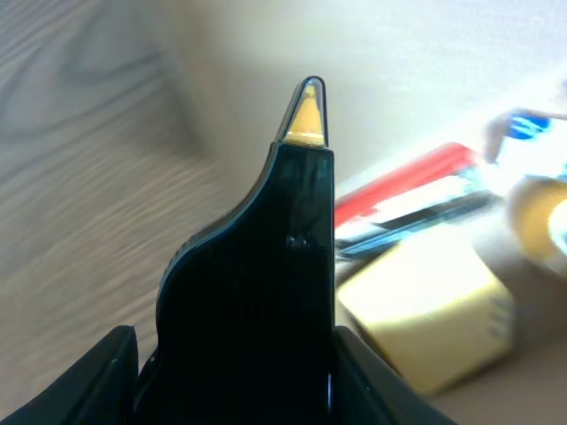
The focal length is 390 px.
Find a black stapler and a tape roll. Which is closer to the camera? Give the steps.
Black stapler: at (255, 361), depth ≈ 7.6 cm
Tape roll: at (558, 207), depth ≈ 21.2 cm
Depths: 7.6 < 21.2
Closer: black stapler
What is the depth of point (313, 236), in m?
0.07
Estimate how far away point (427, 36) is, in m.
0.25
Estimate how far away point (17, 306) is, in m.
0.31
